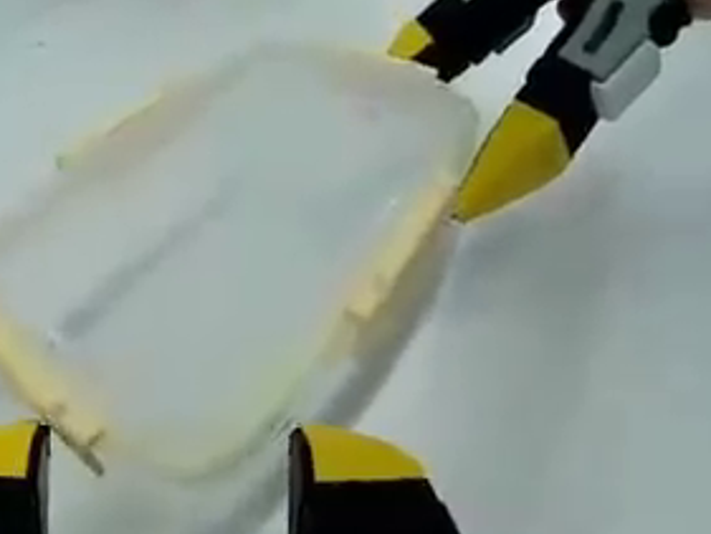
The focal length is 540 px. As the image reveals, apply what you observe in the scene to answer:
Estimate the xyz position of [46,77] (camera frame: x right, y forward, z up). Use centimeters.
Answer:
(-22.7, 33.4, 14.2)

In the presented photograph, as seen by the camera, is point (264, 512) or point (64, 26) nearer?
point (264, 512)

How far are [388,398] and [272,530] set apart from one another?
2.41 inches

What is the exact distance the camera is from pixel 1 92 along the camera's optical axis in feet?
1.045

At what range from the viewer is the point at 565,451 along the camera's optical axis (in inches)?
7.03

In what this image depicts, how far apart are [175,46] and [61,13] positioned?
0.178m

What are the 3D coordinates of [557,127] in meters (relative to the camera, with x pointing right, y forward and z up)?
(0.073, 0.173, 0.043)

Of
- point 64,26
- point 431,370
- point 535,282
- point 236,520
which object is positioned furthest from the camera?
point 64,26

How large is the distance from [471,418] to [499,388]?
0.017 m

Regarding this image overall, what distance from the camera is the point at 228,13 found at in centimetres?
41.3

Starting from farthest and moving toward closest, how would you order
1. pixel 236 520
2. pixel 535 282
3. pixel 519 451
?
pixel 535 282
pixel 519 451
pixel 236 520

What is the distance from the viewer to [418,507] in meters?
0.085

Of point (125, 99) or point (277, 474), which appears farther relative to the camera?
point (125, 99)

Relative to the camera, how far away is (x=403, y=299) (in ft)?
0.723

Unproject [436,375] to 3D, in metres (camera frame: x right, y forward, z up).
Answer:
(0.032, 0.198, -0.040)

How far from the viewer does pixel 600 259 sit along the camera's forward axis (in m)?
0.242

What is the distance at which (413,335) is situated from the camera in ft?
0.687

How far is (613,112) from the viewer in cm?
17.6

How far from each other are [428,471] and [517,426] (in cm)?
3.7

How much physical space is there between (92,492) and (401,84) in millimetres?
197

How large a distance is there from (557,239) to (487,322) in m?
0.066

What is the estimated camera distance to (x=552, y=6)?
1.531 feet

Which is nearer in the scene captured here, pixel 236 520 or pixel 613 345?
pixel 236 520
